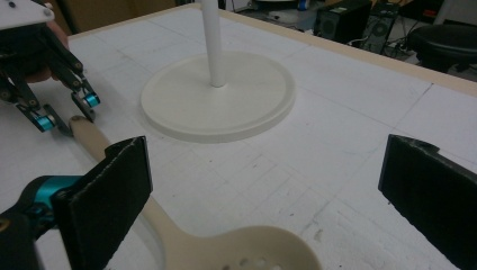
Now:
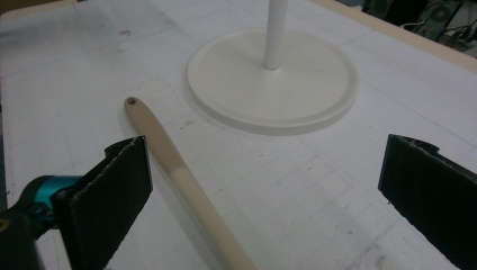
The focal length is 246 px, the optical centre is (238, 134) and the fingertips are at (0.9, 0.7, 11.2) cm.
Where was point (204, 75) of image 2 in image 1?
[156, 99]
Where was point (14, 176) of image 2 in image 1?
out of view
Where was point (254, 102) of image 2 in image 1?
[202, 116]
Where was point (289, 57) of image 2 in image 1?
[233, 75]
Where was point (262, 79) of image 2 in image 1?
[209, 95]
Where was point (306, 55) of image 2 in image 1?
[249, 71]
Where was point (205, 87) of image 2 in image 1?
[157, 109]
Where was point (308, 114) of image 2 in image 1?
[251, 119]
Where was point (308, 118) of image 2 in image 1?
[251, 123]
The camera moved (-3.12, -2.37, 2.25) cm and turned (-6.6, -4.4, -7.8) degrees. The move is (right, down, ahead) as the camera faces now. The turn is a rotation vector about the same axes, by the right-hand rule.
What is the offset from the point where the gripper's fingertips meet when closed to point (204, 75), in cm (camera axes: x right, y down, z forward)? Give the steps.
Same point in image 1: (156, 99)
Lens distortion: small
With the camera's turn undone = (156, 99) rotated by (6.6, 4.4, 7.8) degrees = (182, 61)
Shift in x = 182 - 204 = -22 px
Pixels from centre = 182 - 238 = -56 px
Depth = (focal length * move right - pixels from centre * move ahead) / shift = (246 * (-3.12) - (-56) * 2.25) / (-22) = (-767.52 - (-126)) / (-22) = -641.52 / (-22) = 29.2 cm
Right of the camera = (x - centre x) * depth / focal length = (204 - 238) * 29.2 / 246 = -4.0 cm
Down from the camera = (y - centre y) * depth / focal length = (75 - 134) * 29.2 / 246 = -7.0 cm
From the fingertips = (right, down, depth) - fingertips = (-4.0, -7.0, 29.2) - (0.9, 0.7, 11.2) = (-4.9, -7.7, 18.0) cm
Would closing now pinch that exact spot? no
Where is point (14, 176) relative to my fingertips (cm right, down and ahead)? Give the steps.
Same point in image 1: out of view, so can't triangulate
Depth by eye ~ 21.2 cm
Right of the camera ~ -19.6 cm
Down from the camera ~ 3.6 cm
From the fingertips = (right, down, depth) - fingertips = (-19.6, 3.6, 21.2) - (0.9, 0.7, 11.2) = (-20.5, 2.9, 10.0) cm
Would closing now pinch that exact spot? no
